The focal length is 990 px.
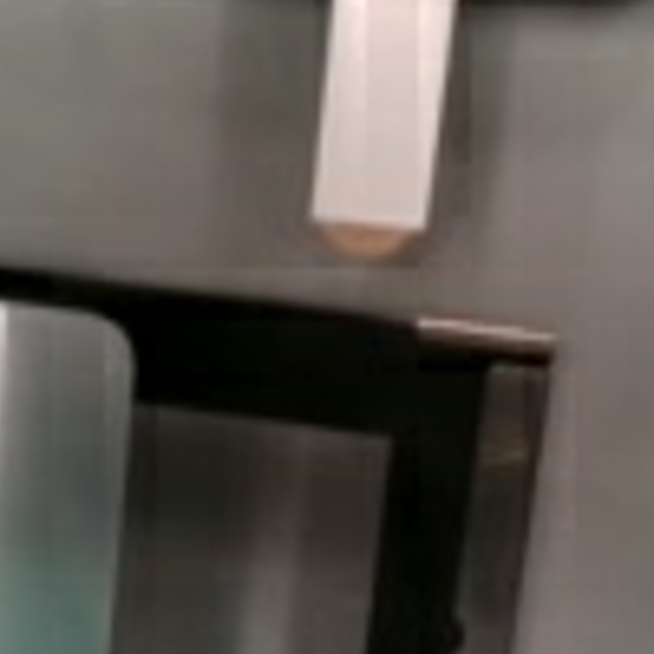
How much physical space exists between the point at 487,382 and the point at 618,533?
78 millimetres

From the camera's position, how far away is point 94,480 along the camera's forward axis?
184mm

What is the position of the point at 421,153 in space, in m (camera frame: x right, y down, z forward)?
(0.016, -0.028, 0.164)

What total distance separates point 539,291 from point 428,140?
0.088 metres

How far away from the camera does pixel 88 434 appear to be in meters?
0.183

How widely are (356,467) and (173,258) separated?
72 mm

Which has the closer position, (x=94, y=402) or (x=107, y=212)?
(x=94, y=402)

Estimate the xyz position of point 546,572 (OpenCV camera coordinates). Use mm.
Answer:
(56, 63, 248)

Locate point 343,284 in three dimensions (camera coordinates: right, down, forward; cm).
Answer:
(0.4, -1.0, 24.4)

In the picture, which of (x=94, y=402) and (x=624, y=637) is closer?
(x=94, y=402)

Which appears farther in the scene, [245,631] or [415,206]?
[245,631]

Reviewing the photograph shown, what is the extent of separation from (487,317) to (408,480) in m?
0.061

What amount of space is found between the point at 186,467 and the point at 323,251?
0.204 feet

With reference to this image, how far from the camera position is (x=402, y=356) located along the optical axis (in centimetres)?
19.6

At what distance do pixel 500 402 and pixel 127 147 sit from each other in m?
0.112

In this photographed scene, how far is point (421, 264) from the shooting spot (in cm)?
24.3

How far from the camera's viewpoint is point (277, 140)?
24.1 centimetres

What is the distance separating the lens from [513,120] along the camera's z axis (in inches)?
9.36

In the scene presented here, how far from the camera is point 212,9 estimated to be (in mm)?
240

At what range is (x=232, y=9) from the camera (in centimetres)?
23.9

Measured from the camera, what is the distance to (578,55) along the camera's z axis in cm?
23.5
